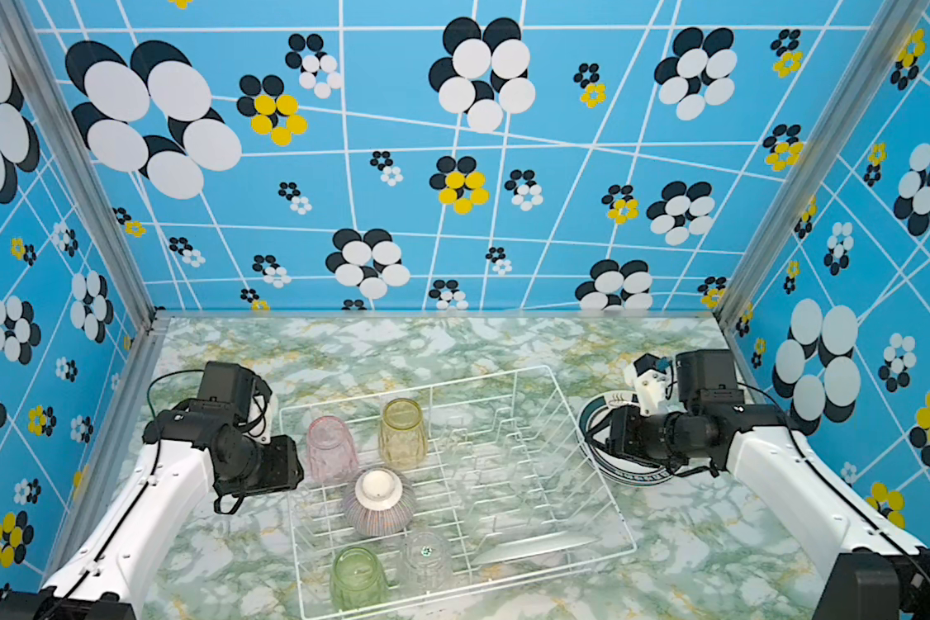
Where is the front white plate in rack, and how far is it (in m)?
(532, 547), 0.762 m
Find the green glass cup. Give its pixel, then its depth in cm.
(357, 575), 78.7 cm
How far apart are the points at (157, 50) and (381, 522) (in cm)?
75.3
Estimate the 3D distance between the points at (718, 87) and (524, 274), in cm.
43.9
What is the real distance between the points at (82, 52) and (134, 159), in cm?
17.0
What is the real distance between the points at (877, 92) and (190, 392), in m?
1.183
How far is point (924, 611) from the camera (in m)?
0.468
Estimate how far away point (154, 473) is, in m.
0.544
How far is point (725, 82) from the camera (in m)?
0.902
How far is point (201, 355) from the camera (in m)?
1.165
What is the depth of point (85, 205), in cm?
103.3
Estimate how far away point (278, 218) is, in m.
1.094
